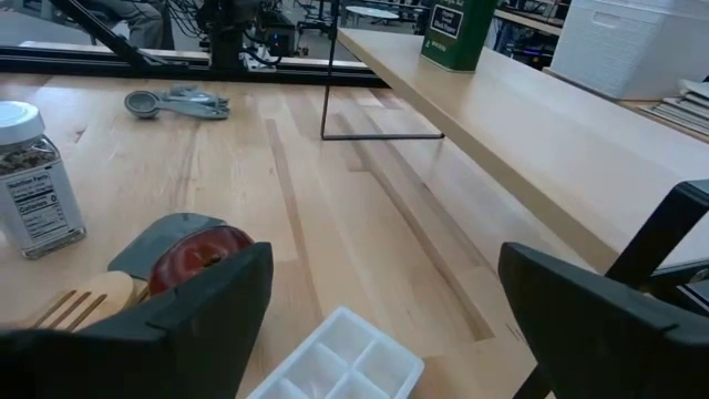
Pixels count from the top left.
Measured from the camera, the closer of the point at (294,182) and the point at (203,57) is the point at (294,182).
The point at (266,52) sits deeper in the scene than the point at (425,283), by 38 centimeters.
How much farther the point at (658,269) is than the point at (632,376) from the camera: 6 centimeters.
Between the point at (632,376) and the point at (24,55), the distance is 79 centimeters.
The camera is separated from the point at (24,55) by 56 centimeters.
In the real scene, the point at (425,283) and the point at (658,269) are separated by 20 centimeters, point to point.
